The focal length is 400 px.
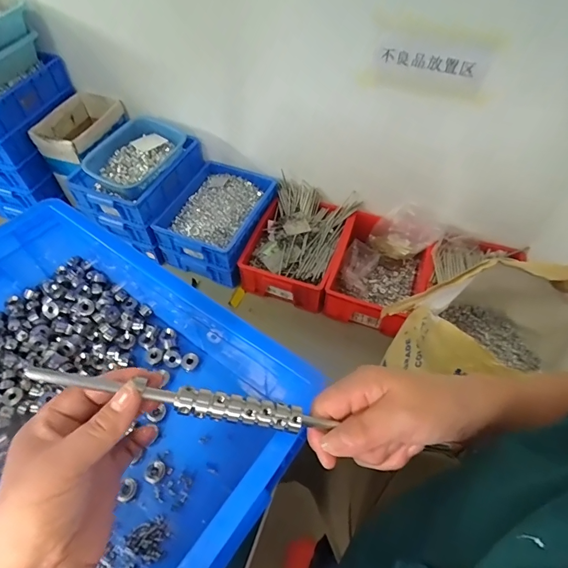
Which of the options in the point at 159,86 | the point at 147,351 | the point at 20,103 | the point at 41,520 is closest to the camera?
the point at 41,520

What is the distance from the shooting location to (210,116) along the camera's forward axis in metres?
1.595

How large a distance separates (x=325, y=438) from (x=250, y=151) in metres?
1.638

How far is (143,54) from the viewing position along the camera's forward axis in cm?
147.7

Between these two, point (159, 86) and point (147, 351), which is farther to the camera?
point (159, 86)

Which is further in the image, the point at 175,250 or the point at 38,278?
the point at 175,250

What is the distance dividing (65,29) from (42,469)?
1748mm

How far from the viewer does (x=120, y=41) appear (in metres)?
1.454

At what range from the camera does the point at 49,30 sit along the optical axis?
146.6cm

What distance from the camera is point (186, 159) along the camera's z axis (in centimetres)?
164.1

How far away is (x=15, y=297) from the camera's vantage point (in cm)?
48.8

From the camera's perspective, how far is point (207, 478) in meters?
0.386

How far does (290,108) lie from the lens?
1.486 metres

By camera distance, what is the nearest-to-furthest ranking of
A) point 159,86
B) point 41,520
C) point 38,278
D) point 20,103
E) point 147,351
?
point 41,520 < point 147,351 < point 38,278 < point 20,103 < point 159,86

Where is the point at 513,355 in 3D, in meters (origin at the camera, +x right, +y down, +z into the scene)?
(0.545, 0.169, 0.945)

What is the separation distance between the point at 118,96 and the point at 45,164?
0.410m

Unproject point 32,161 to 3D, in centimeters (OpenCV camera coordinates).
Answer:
(-94.9, -46.3, 150.7)

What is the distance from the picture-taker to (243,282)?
4.731 ft

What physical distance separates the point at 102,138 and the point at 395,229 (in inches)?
45.85

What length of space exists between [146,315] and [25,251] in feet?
0.539

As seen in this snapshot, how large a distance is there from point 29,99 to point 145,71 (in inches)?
16.90

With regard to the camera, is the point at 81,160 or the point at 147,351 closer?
the point at 147,351

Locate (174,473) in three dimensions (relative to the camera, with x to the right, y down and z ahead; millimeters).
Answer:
(-106, 184, 389)
